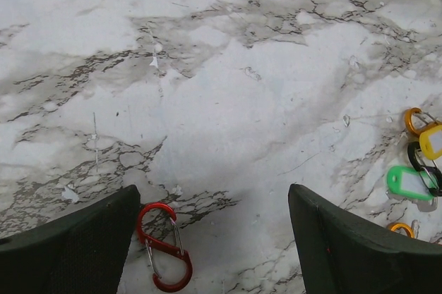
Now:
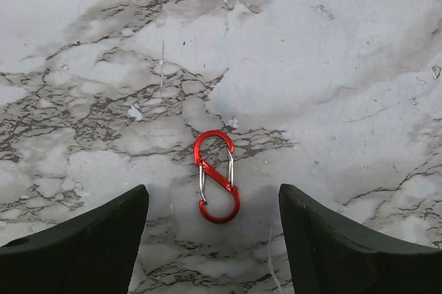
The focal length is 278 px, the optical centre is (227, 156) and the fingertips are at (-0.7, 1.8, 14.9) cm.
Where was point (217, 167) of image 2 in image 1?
[165, 237]
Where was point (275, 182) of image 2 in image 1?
[223, 241]
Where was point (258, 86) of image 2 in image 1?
[198, 150]
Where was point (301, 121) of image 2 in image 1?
[241, 179]
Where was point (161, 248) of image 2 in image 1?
out of view
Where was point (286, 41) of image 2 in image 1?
[220, 104]
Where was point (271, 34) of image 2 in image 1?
[205, 97]
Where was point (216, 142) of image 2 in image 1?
[161, 212]
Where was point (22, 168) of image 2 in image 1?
out of view
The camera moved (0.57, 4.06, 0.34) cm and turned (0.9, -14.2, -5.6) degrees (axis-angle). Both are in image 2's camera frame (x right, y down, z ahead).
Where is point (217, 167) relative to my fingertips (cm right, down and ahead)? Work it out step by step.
In image 1: (165, 237)
Lens distortion: small
Corrected for the turn = (165, 237) rotated by (-0.9, 14.2, 5.6) degrees = (227, 237)
Disparity in y = 237 − 167 = 70 px
Pixels from centre = 237 − 156 = 81 px
Depth = (focal length × move down − pixels from centre × move ahead) ÷ disparity = (278 × 4.06 − 81 × 0.34) ÷ 70 = (1128.68 − 27.54) ÷ 70 = 1101.14 ÷ 70 = 15.7 cm
Right of the camera = (x − centre x) × depth ÷ focal length = (217 − 227) × 15.7 ÷ 278 = -0.6 cm
Down from the camera = (y − centre y) × depth ÷ focal length = (167 − 156) × 15.7 ÷ 278 = 0.6 cm
Offset = (right, down, depth) − fingertips = (-0.6, 0.6, 15.7) − (-0.7, 1.8, 14.9) = (0.1, -1.2, 0.8) cm
Is that point where the fingertips would close? maybe
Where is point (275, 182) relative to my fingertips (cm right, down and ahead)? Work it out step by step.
In image 1: (223, 241)
Lens distortion: small
Corrected for the turn = (223, 241) rotated by (-0.9, 14.2, 5.6) degrees = (284, 251)
Disparity in y = 251 − 182 = 69 px
Pixels from centre = 251 − 156 = 95 px
Depth = (focal length × move down − pixels from centre × move ahead) ÷ disparity = (278 × 4.06 − 95 × 0.34) ÷ 69 = (1128.68 − 32.3) ÷ 69 = 1096.38 ÷ 69 = 15.9 cm
Right of the camera = (x − centre x) × depth ÷ focal length = (275 − 227) × 15.9 ÷ 278 = 2.7 cm
Down from the camera = (y − centre y) × depth ÷ focal length = (182 − 156) × 15.9 ÷ 278 = 1.5 cm
Offset = (right, down, depth) − fingertips = (2.7, 1.5, 15.9) − (-0.7, 1.8, 14.9) = (3.4, -0.3, 1.0) cm
Is that point where the fingertips would close? maybe
